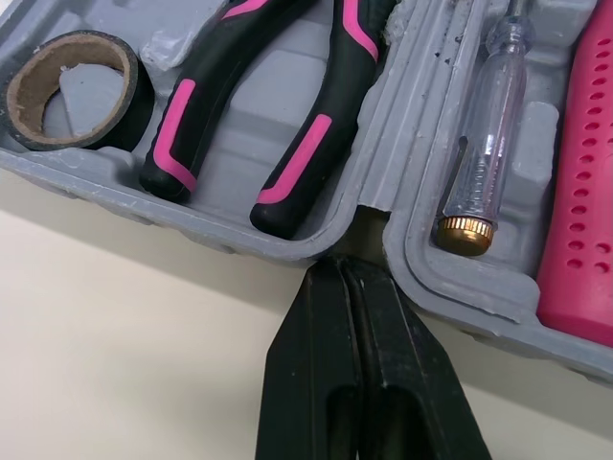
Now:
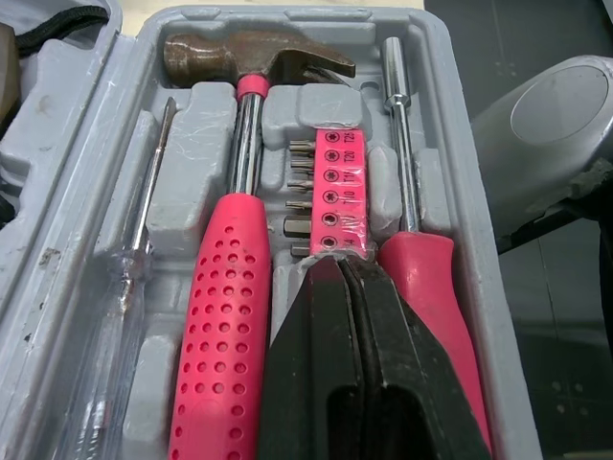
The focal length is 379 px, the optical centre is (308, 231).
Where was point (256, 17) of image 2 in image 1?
out of view
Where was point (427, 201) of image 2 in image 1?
out of view
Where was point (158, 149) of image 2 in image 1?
out of view
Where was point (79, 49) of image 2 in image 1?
out of view
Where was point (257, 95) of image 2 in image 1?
out of view
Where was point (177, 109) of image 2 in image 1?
out of view
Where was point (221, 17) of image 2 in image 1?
out of view
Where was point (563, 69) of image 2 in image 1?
out of view
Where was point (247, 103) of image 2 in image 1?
out of view
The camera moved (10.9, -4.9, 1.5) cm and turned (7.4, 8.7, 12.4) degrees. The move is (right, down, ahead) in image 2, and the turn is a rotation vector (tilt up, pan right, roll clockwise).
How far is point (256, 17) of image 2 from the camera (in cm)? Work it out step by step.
Match in image 1: out of view, so can't triangulate
Estimated depth ~ 14.4 cm
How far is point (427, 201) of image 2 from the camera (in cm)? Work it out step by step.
Match in image 1: out of view, so can't triangulate
Estimated depth ~ 11.6 cm
